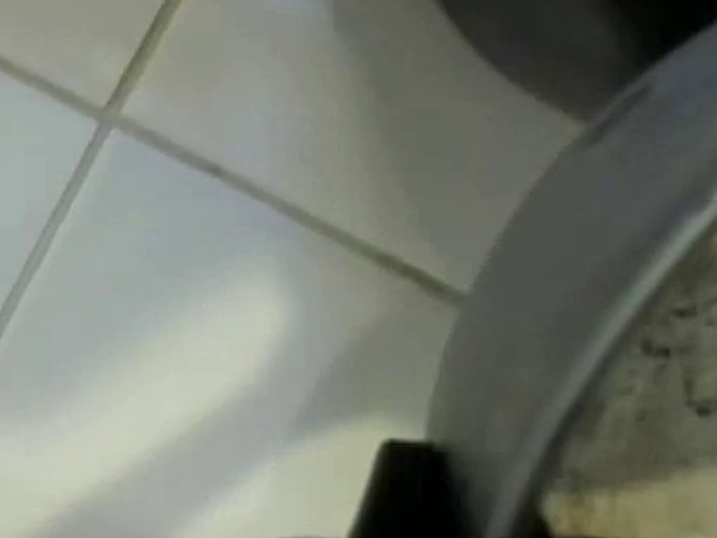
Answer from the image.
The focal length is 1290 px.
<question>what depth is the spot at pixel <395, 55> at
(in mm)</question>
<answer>I'd estimate 287 millimeters.</answer>
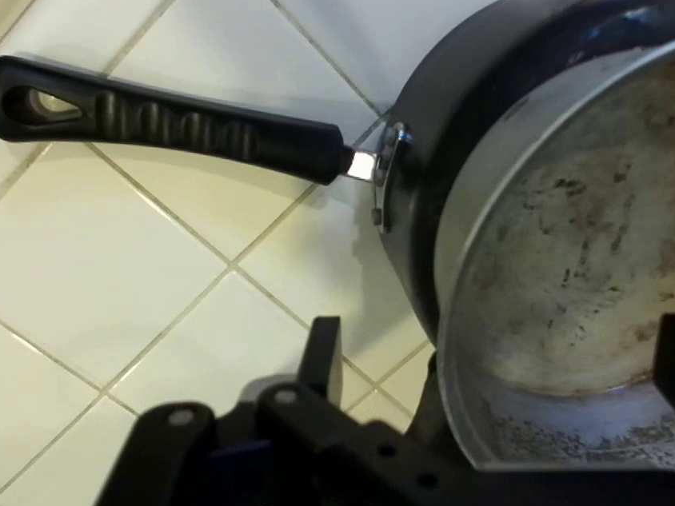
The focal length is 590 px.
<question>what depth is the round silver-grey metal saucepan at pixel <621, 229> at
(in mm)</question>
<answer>I'd estimate 208 millimeters.</answer>
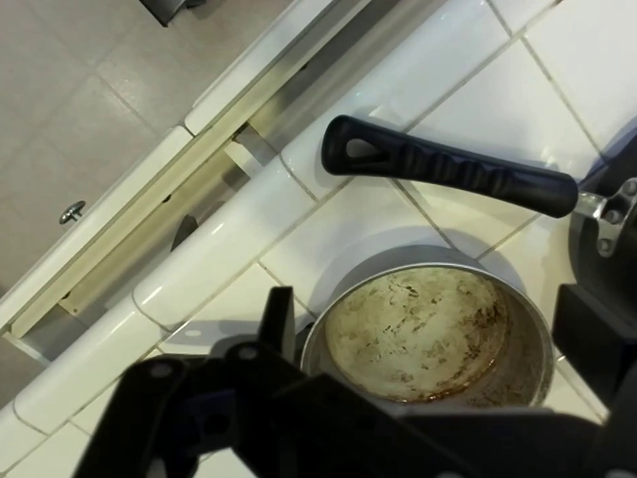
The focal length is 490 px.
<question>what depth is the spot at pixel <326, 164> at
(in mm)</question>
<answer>I'd estimate 297 millimeters.</answer>
